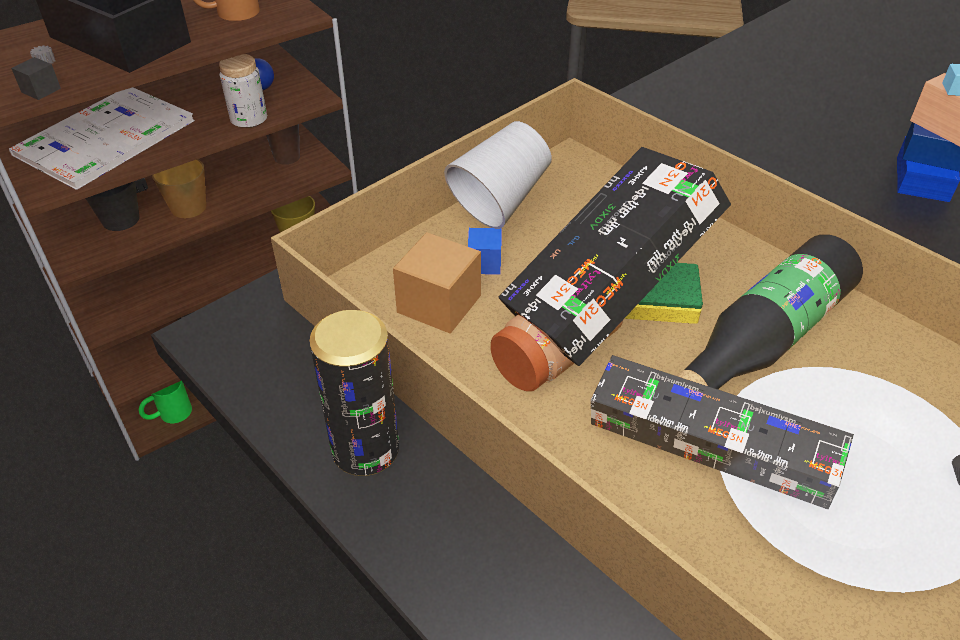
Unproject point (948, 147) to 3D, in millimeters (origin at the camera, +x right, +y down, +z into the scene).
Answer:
(487, -179, 892)

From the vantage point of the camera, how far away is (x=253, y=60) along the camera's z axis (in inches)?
55.76

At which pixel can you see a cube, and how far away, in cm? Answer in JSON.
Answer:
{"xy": [487, 247], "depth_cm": 80.5}

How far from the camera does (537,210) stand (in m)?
0.90

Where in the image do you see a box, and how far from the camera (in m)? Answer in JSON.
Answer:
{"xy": [615, 251], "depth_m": 0.677}

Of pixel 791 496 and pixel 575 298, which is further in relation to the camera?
pixel 575 298

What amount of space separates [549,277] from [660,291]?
126mm

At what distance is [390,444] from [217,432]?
49.21 inches

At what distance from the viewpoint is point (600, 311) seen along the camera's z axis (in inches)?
26.29

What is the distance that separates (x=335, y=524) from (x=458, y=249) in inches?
10.44

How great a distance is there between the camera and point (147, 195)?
1.59m

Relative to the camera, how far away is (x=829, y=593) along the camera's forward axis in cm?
59.2

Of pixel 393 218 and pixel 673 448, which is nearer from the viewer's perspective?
pixel 673 448

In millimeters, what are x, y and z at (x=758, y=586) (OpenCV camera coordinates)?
(193, 185, 596)

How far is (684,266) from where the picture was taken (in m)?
0.80

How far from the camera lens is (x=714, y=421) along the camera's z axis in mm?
620

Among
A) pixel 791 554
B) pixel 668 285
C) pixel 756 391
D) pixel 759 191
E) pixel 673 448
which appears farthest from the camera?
pixel 759 191

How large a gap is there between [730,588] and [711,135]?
58.2 cm

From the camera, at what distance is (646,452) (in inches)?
26.64
